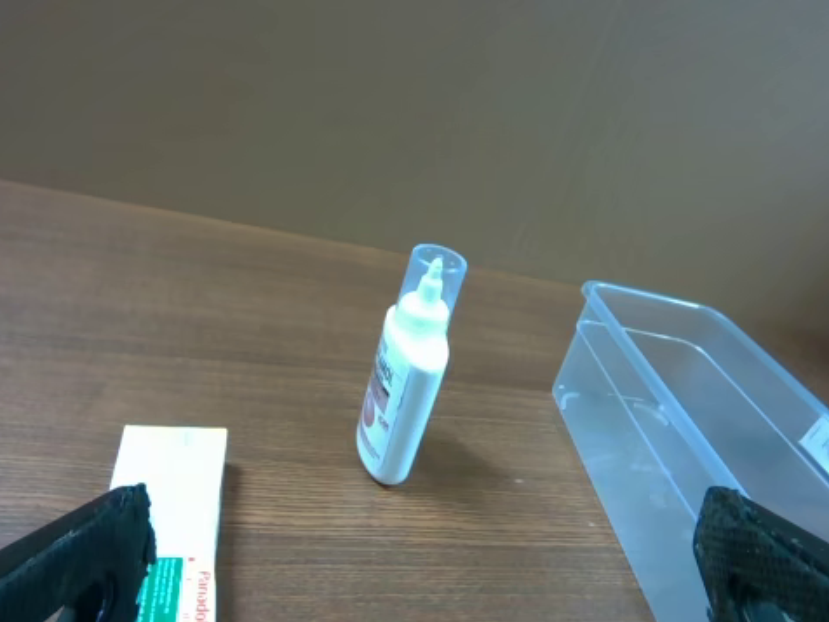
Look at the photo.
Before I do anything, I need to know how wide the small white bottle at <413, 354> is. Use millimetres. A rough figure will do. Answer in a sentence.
To grasp the small white bottle at <413, 354>, the gripper must open about 37 mm.
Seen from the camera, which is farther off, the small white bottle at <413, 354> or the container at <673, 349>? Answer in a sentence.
When the small white bottle at <413, 354> and the container at <673, 349> are compared by camera distance, the farther is the container.
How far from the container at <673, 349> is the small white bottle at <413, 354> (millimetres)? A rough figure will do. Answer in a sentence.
The real-world distance between the small white bottle at <413, 354> and the container at <673, 349> is approximately 280 mm.
